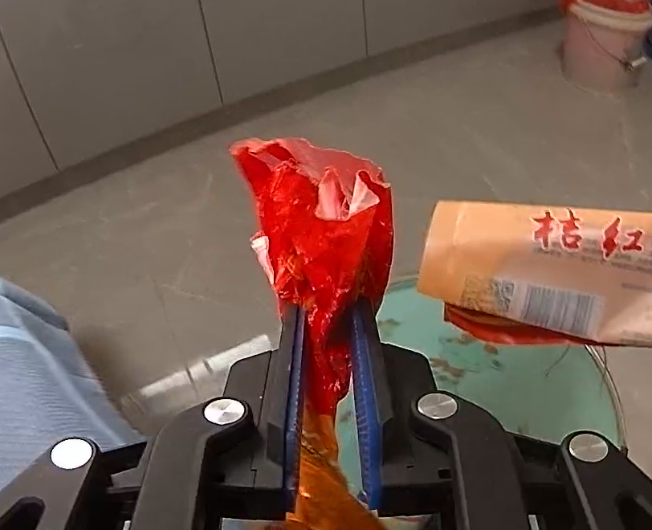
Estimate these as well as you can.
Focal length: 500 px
distance from camera to the surface at (162, 399)? (Unit: inches)
=> 29.1 in.
Looking from the camera, how much further away is the surface at (518, 149) than the surface at (319, 248)? (Unit: inches)
=> 37.0 in.
Find the real distance, not the image one, between the surface at (307, 208) and the surface at (48, 201). (Unit: inches)
=> 45.8 in.
